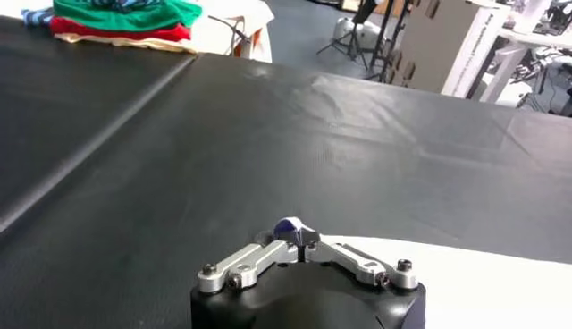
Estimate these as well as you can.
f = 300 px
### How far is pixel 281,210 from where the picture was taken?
Depth: 25.9 centimeters.

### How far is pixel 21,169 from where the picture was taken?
Depth: 25.4 centimeters.

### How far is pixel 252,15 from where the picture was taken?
Depth: 82.8 centimeters.

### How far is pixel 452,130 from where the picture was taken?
Depth: 42.4 centimeters.

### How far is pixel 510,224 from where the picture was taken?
Depth: 28.6 centimeters.

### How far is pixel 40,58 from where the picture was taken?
Depth: 42.9 centimeters.

